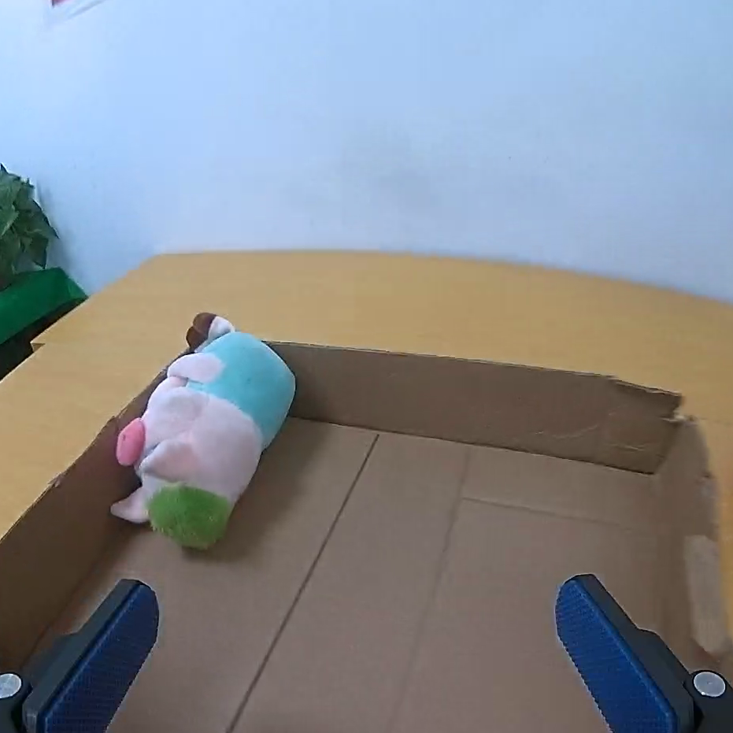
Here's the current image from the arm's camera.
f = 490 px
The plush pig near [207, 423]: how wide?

9.4 centimeters.

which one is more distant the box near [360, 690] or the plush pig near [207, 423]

The plush pig.

